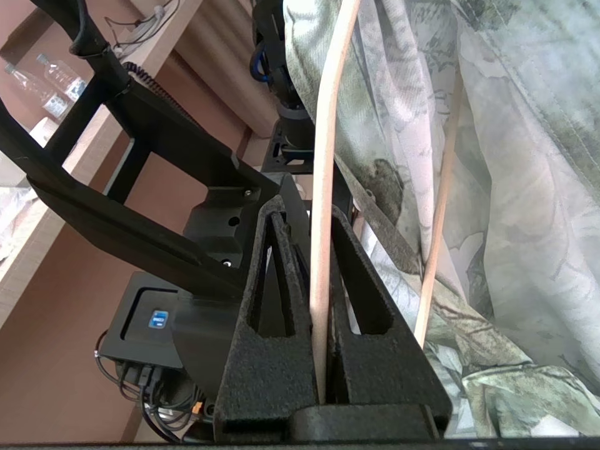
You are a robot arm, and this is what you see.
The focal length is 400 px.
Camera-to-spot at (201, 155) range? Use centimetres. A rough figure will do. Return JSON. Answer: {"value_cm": 28}
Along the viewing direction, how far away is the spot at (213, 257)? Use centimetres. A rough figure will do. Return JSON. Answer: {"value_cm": 26}
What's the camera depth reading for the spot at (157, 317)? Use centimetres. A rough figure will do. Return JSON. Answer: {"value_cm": 51}
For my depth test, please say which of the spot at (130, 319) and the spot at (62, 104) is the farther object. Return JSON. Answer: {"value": "spot at (62, 104)"}
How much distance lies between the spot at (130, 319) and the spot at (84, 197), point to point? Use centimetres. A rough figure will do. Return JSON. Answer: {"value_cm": 37}
